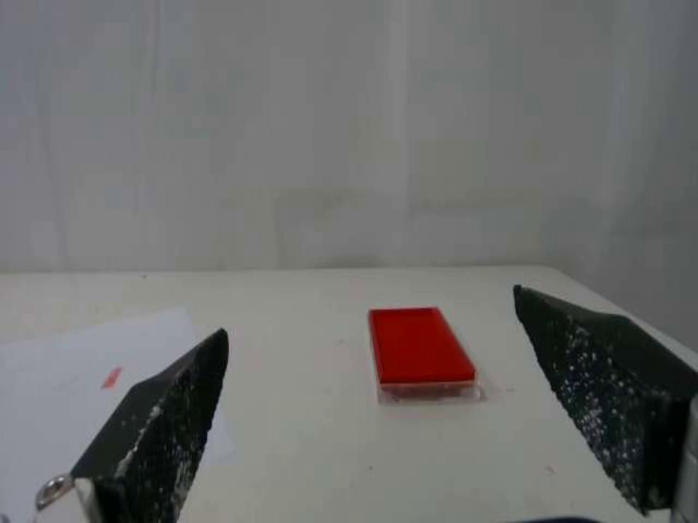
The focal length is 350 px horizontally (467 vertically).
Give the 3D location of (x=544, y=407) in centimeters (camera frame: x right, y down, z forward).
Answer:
(16.5, 9.2, 29.7)

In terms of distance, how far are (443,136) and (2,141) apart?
2.333ft

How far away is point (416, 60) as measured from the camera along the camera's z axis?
1.799 ft

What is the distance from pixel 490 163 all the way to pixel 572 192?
0.488ft

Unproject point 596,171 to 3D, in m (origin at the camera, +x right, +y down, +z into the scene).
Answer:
(0.413, -0.116, 0.585)

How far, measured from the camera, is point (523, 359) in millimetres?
360

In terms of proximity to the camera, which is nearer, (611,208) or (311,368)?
(311,368)

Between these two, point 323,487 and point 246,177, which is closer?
point 323,487

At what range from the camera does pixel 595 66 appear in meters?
0.553

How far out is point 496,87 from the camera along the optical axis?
558 millimetres

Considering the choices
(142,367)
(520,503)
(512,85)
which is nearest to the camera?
(520,503)

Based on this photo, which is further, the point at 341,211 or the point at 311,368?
the point at 341,211

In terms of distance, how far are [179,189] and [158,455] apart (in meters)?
0.569

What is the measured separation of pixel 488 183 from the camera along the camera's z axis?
0.588 meters

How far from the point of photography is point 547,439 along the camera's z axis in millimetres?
266

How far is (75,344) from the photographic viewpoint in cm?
38.9

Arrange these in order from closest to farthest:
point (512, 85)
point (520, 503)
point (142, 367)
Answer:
point (520, 503), point (142, 367), point (512, 85)

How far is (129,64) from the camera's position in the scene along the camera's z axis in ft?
1.776

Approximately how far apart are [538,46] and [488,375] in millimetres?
426

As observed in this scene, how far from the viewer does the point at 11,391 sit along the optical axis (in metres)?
0.314

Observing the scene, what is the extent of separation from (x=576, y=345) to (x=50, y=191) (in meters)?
0.746

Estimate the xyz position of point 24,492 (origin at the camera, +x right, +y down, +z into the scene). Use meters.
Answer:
(-0.208, 0.110, 0.224)

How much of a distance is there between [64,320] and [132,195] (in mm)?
198
